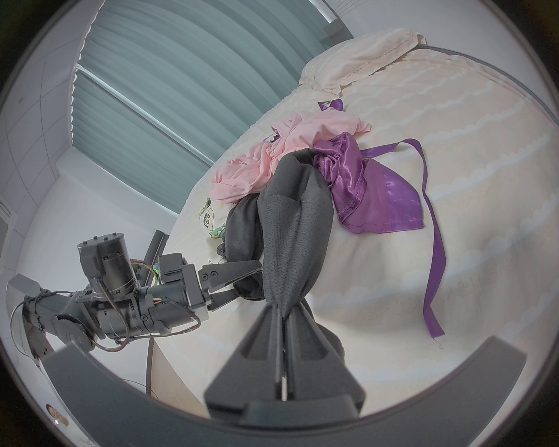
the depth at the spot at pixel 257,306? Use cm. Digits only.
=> 21.1
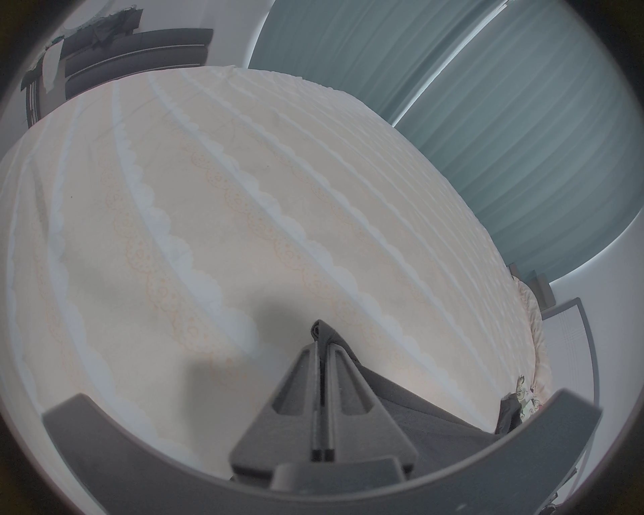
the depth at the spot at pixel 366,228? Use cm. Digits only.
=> 17.9
